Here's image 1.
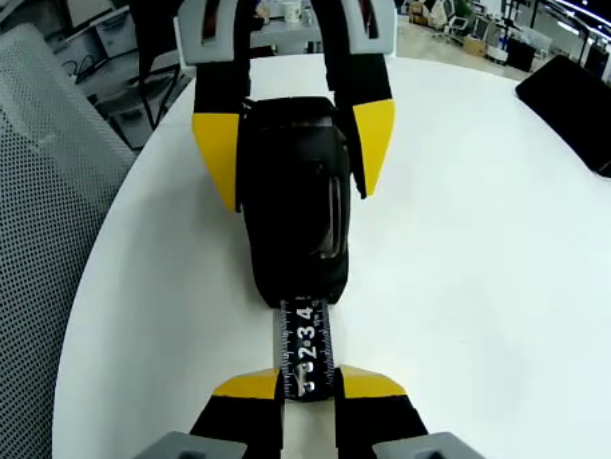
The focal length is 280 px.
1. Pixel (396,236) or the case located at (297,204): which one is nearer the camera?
the case located at (297,204)
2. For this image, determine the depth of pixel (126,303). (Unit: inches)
5.6 in
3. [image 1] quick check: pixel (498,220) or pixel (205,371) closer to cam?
pixel (205,371)
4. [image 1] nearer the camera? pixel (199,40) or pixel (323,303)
pixel (199,40)
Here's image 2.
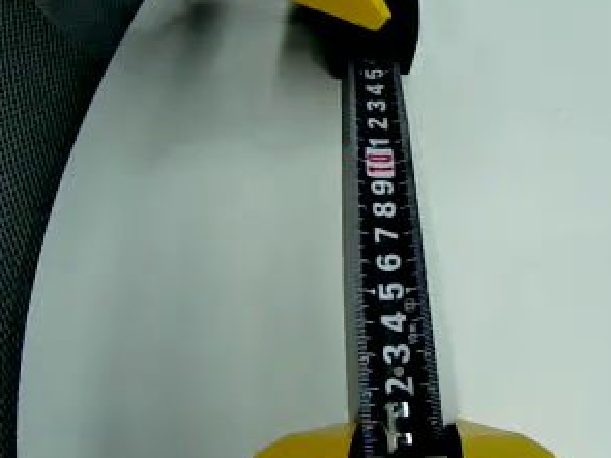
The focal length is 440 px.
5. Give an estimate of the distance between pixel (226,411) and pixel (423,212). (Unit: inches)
3.9 in
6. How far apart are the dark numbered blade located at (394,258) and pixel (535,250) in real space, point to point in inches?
2.1 in
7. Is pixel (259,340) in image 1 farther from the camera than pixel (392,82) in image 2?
no
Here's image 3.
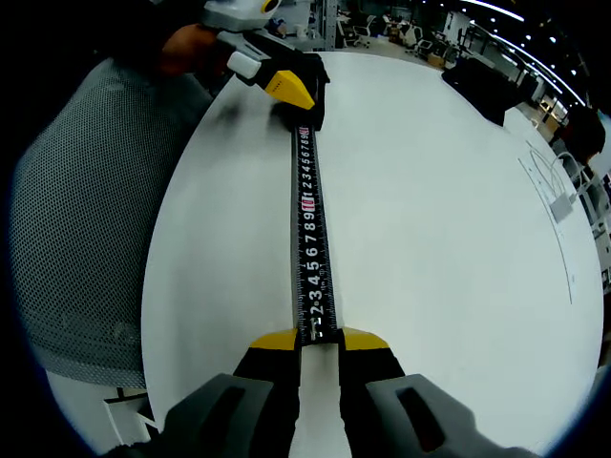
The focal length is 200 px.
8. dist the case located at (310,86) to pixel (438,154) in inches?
6.6 in
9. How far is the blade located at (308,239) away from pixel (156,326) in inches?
6.0 in
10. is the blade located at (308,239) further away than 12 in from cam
no
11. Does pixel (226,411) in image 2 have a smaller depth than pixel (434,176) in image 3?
yes
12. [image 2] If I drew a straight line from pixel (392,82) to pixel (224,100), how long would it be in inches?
3.2 in
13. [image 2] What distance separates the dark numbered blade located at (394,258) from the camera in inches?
5.5 in
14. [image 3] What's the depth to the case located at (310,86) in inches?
6.4 in
